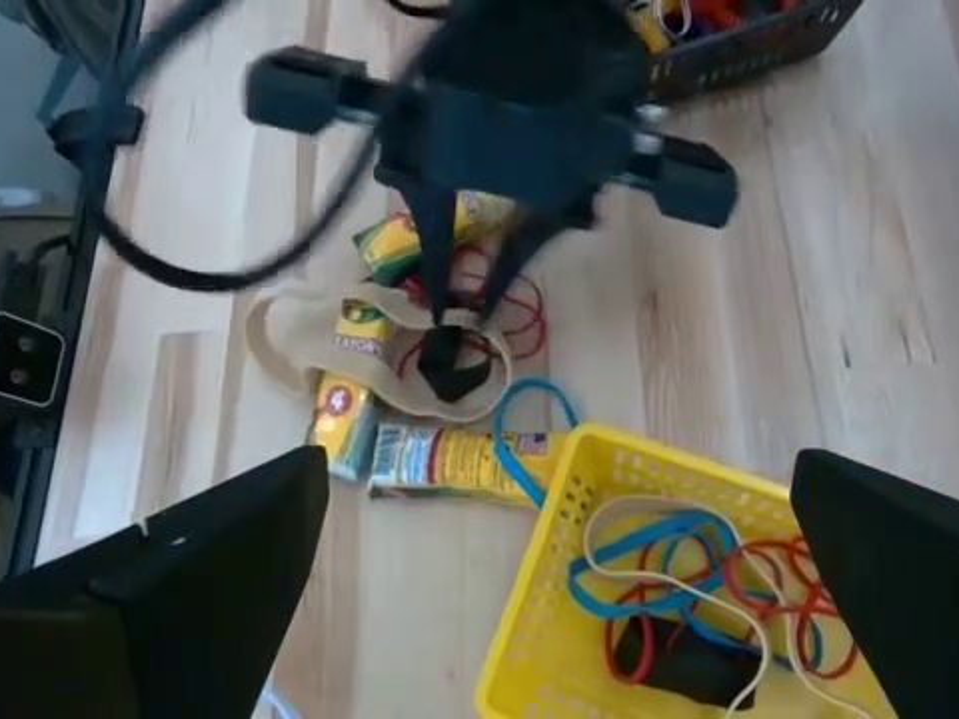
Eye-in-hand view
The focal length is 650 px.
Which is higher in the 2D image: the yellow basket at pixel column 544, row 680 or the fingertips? The fingertips
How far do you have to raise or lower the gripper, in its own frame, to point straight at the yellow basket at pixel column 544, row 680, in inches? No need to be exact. Down by 6 in
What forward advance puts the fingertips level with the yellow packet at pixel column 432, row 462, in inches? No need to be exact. Around 6 in
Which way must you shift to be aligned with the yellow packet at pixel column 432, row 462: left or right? Left
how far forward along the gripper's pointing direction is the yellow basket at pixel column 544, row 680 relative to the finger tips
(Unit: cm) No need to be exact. Around 10 cm
